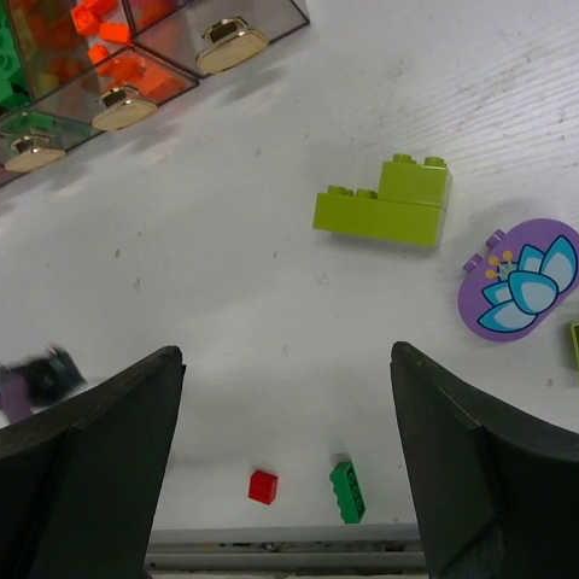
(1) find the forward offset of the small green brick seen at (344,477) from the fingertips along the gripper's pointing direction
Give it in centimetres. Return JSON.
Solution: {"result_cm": 1.5}
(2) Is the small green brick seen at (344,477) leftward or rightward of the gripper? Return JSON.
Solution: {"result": "right"}
